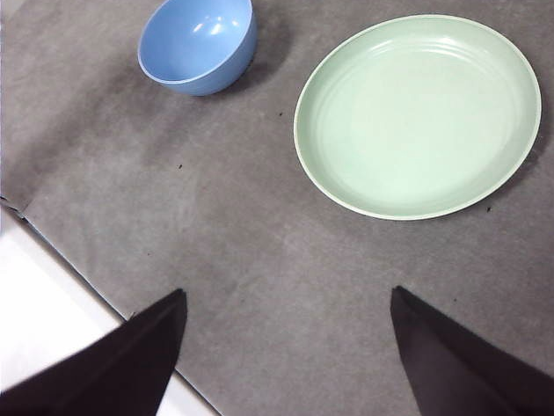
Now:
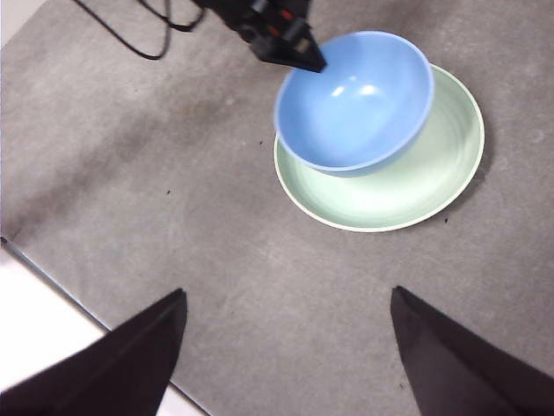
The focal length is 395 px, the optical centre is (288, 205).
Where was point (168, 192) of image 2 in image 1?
[180, 166]
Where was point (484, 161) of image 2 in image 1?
[539, 141]
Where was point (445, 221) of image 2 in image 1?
[487, 210]
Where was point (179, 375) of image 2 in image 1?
[185, 364]
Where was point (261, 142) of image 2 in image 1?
[281, 114]
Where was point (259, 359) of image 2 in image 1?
[269, 353]
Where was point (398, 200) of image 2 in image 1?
[433, 183]
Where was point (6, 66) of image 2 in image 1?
[22, 29]
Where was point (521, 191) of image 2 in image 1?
out of view
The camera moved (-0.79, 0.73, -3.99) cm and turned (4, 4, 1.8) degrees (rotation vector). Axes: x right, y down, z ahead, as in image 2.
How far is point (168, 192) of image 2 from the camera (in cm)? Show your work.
Match in image 1: (180, 166)
Lens distortion: small
With the camera's turn undone = (180, 166) rotated by (-4, -4, -1.8) degrees = (149, 197)
Parallax in x = 149 - 168 = -19 px
Pixels from centre = 149 - 288 = -139 px
Depth = (focal length * move right - pixels from centre * move ahead) / parallax = (395 * (-0.79) - (-139) * (-3.99)) / (-19) = (-312.05 - 554.61) / (-19) = -866.66 / (-19) = 45.6 cm
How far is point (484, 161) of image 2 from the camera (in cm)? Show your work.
Match in image 1: (539, 141)
Lens distortion: small
With the camera's turn undone = (539, 141) rotated by (-4, -4, -1.8) degrees = (498, 164)
Parallax in x = 498 - 484 = 14 px
Pixels from centre = 498 - 288 = 210 px
Depth = (focal length * move right - pixels from centre * move ahead) / parallax = (395 * (-0.79) - 210 * (-3.99)) / 14 = (-312.05 - (-837.9)) / 14 = 525.85 / 14 = 37.6 cm
